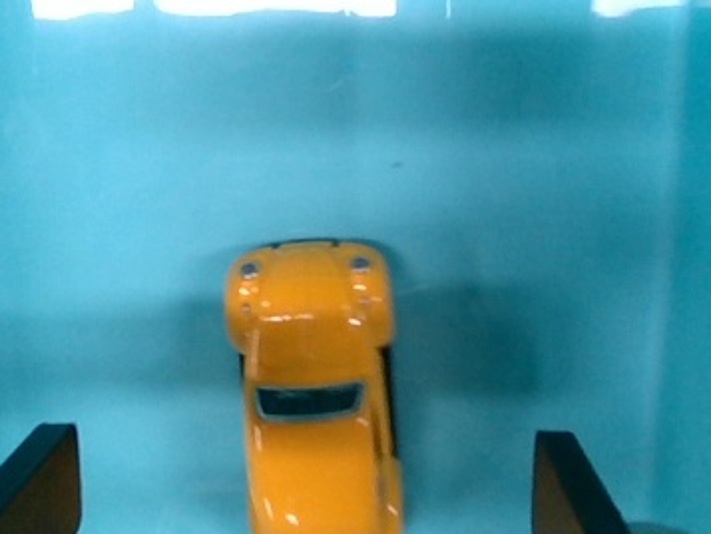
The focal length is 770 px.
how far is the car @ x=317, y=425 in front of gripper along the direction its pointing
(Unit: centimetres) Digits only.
5

